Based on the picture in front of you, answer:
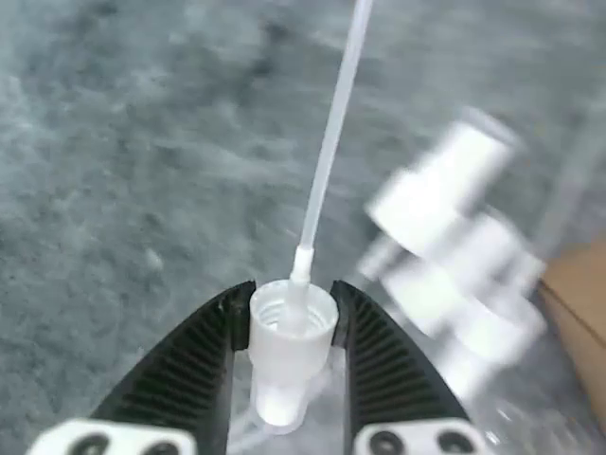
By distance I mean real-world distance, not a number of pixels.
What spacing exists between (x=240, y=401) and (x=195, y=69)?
0.126 meters

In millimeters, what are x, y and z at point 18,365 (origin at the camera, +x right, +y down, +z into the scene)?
(-114, 53, 165)

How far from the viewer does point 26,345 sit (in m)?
0.163

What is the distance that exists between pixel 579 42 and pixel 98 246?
0.167 meters

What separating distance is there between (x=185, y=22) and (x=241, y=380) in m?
0.130

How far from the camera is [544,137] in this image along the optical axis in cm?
13.9

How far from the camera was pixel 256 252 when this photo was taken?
0.150 m

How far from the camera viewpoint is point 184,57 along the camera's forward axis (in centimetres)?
12.6

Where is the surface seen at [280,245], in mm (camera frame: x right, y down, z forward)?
(-11, 6, 149)

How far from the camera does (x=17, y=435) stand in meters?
0.178

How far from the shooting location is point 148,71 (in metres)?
0.128

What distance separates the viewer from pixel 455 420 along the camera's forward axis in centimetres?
8.1

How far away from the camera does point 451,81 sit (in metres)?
0.130

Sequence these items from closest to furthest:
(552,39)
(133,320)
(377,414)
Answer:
(377,414), (552,39), (133,320)

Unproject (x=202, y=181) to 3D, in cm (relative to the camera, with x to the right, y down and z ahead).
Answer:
(-3.6, -1.6, 14.2)

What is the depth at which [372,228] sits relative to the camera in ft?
0.491

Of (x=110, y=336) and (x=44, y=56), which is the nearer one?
(x=44, y=56)

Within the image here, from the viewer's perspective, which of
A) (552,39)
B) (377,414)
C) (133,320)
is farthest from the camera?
(133,320)

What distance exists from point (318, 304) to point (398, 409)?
1.66 inches

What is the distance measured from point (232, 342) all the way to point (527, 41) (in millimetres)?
121

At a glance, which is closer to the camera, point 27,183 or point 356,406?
point 356,406

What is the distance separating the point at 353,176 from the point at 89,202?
8.8 cm
